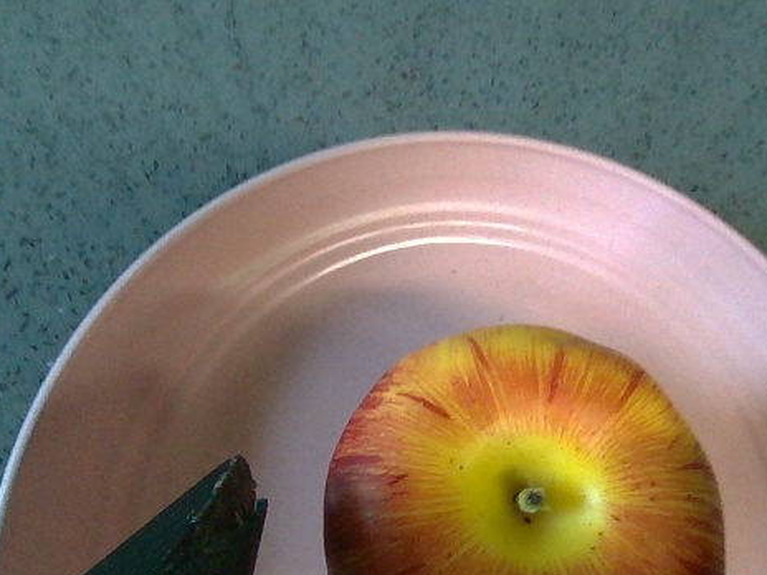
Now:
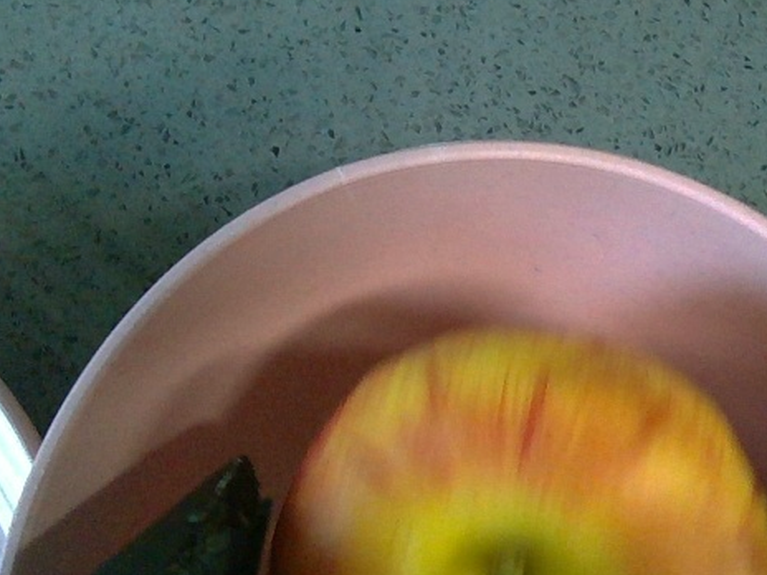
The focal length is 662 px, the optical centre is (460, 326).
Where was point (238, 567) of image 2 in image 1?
on the gripper
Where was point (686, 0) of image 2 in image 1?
out of view
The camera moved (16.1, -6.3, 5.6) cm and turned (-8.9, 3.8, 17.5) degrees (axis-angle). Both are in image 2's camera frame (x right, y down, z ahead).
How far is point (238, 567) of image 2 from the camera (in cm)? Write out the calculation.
Match in image 1: it moves with the camera, so can't triangulate
Estimated depth ~ 9.1 cm
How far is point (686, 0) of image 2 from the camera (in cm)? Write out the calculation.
Match in image 1: out of view, so can't triangulate
Estimated depth ~ 18.7 cm
